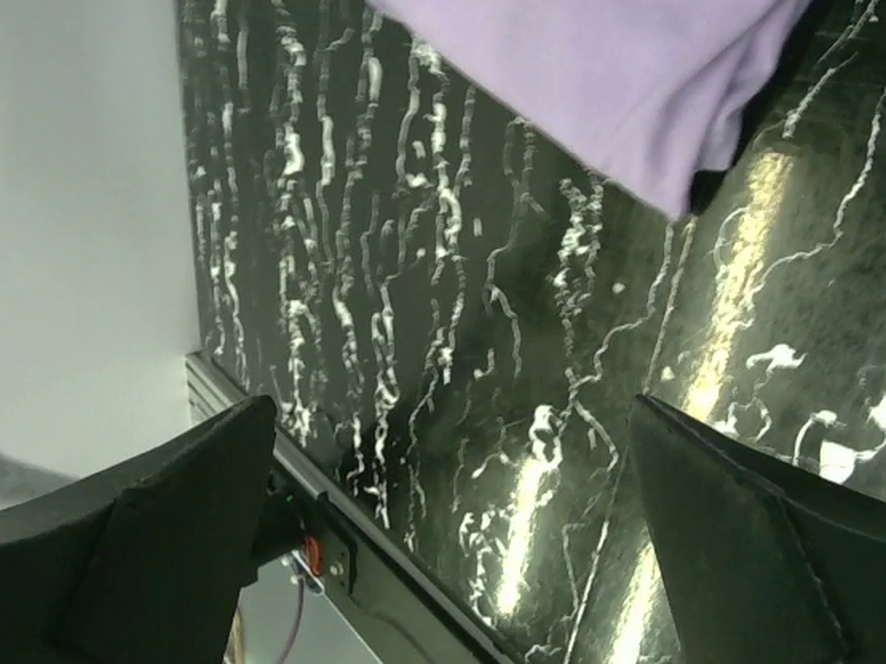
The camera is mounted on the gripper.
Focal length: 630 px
Q1. Is the purple cloth at (632, 47) rightward of where the gripper currently is? True or false?
A1. true

Q2. Distance from the jaw tips to the purple cloth at (632, 47) along the approach axis (mm)?
A2. 163

